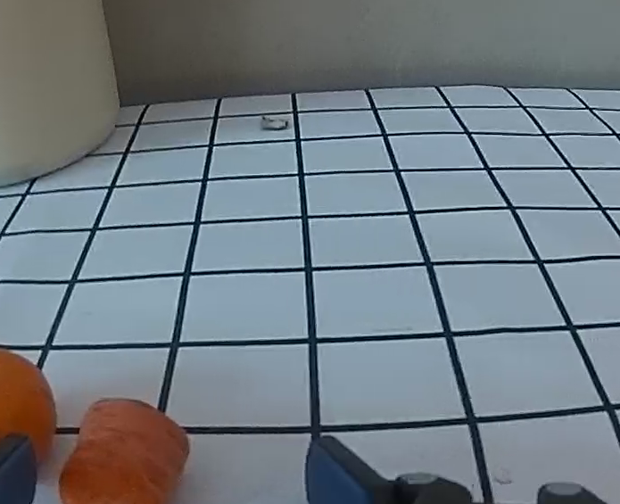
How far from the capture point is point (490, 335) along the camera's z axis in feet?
0.725

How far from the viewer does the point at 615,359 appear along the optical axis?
20.8 centimetres

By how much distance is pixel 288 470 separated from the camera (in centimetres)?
17.6

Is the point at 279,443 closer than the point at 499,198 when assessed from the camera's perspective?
Yes

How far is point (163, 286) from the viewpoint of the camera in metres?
0.247

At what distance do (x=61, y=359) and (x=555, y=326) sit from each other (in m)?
0.173

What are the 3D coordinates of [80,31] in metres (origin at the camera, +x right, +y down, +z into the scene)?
(-0.113, -0.115, 0.315)

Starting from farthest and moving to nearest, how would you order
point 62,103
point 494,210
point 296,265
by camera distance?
point 62,103
point 494,210
point 296,265

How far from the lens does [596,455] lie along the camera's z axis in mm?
176

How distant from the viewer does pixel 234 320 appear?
0.753 feet

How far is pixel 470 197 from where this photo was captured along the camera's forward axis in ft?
0.978

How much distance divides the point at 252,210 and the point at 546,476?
171mm

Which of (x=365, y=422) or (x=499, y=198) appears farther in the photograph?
(x=499, y=198)

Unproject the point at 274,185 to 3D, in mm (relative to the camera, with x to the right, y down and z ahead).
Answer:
(-16, -31, 311)

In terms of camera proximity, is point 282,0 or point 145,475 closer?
point 145,475

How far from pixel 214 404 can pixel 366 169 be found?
0.160 m

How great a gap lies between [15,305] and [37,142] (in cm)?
11.2

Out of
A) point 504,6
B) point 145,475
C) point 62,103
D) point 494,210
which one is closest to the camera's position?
point 145,475

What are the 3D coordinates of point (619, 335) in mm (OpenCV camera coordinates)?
(112, 27, 218)

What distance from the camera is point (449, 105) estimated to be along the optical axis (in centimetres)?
38.5

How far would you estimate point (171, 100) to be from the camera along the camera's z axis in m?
0.423

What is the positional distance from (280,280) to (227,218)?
0.166 ft

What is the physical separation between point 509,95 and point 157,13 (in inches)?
8.92
